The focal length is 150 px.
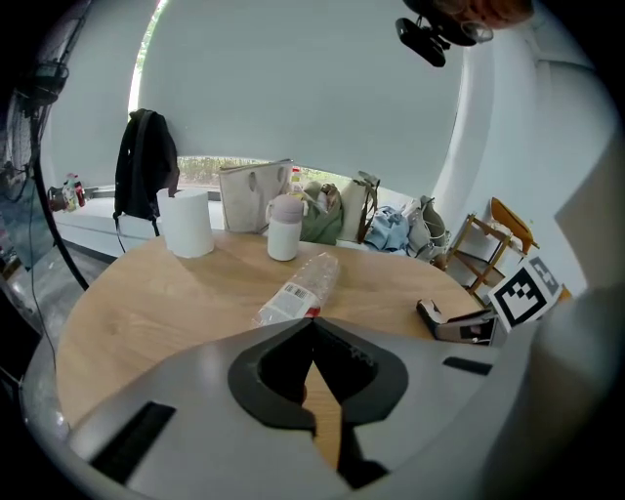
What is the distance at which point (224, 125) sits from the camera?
1.498 ft

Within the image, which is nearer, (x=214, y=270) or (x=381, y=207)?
(x=214, y=270)

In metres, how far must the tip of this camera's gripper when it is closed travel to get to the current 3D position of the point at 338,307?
0.15

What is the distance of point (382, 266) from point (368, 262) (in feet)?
0.14

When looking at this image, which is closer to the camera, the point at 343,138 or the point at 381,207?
the point at 343,138

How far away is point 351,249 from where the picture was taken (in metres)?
0.42

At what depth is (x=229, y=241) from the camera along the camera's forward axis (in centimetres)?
33.7

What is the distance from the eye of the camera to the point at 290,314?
153 millimetres

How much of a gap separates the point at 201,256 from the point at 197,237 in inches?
1.69

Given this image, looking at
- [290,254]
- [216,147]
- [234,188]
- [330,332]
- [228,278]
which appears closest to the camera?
[330,332]

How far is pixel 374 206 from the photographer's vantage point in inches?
18.90

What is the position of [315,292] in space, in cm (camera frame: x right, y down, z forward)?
(0.8, 5.7, 19.1)

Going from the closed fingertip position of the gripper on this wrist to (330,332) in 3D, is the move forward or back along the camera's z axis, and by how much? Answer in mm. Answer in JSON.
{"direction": "back", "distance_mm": 27}

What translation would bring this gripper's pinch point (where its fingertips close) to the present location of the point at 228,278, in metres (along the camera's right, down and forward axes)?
(-0.155, 0.000, 0.135)

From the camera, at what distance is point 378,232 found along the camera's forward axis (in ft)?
1.88

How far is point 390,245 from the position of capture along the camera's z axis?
1.747ft

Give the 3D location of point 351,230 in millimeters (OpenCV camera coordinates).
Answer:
(159, -70, 552)

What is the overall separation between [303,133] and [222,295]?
636mm

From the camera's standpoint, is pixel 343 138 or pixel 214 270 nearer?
pixel 214 270

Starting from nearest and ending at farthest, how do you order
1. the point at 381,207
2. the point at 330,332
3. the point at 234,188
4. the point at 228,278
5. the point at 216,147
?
the point at 330,332 < the point at 228,278 < the point at 234,188 < the point at 216,147 < the point at 381,207

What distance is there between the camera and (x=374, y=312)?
0.806 feet

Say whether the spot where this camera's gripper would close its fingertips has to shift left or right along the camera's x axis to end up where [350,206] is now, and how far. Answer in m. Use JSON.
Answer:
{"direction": "right", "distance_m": 0.135}

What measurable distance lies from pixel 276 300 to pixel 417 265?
465 millimetres

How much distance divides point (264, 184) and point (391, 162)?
1.938 feet

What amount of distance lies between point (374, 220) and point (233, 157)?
684mm

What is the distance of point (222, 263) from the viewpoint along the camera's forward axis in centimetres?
27.3

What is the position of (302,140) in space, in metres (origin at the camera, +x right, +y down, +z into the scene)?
(-0.030, -0.451, 0.529)
